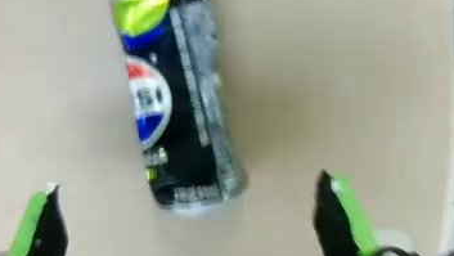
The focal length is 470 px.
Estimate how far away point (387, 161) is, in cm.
26.3
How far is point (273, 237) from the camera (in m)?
0.273
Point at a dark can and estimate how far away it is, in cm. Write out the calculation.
Location: (165, 23)
Edge pixels: (134, 104), (218, 88)
Apparent size = √((218 - 134)² + (104 - 88)²) = 86 px
Real size ≈ 4.1 cm
Distance = focal length × real size / apparent size = 470 × 4.1 / 86 = 22.4 cm
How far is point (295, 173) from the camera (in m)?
0.267
